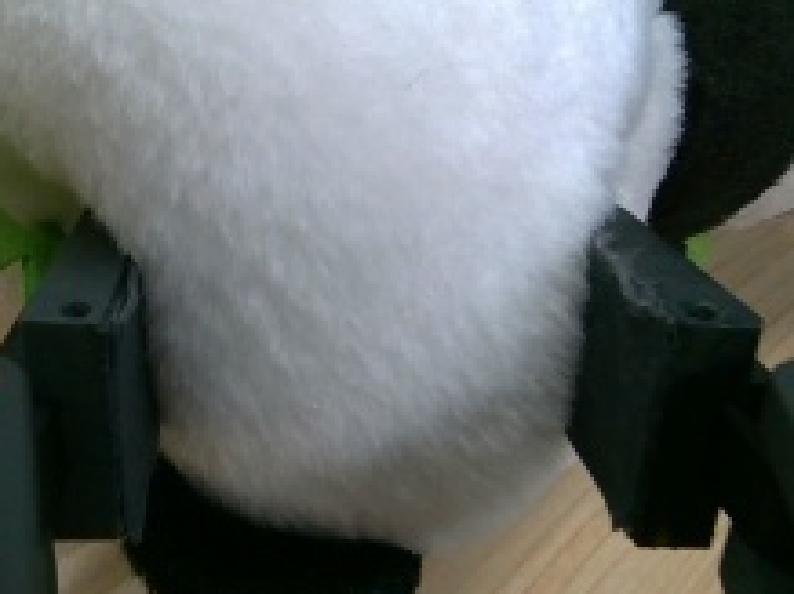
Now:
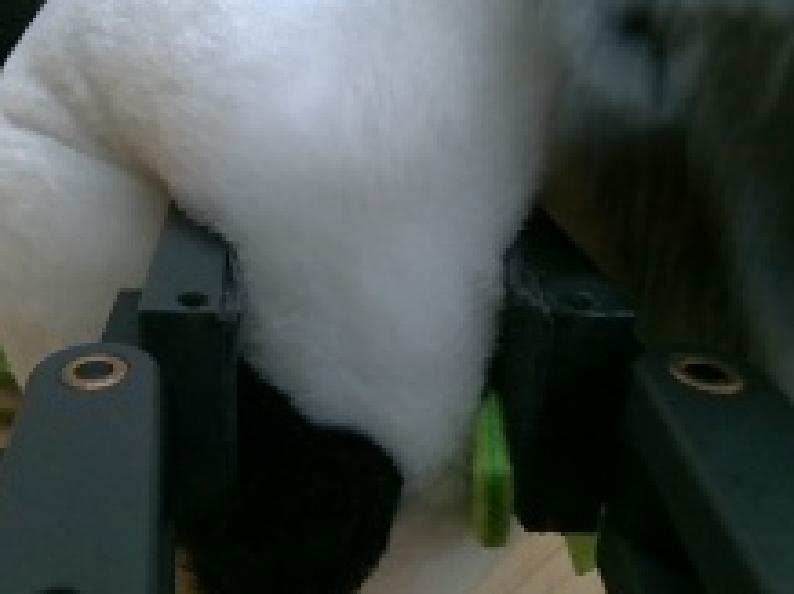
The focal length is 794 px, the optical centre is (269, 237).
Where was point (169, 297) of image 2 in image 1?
on the gripper
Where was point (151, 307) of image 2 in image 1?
on the gripper
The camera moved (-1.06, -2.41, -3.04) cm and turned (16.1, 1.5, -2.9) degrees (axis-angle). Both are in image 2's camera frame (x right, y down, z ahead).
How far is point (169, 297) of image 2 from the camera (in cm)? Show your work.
Match in image 1: it moves with the camera, so can't triangulate
Depth ≈ 7.8 cm
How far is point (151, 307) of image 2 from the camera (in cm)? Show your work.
Match in image 1: it moves with the camera, so can't triangulate
Depth ≈ 7.7 cm
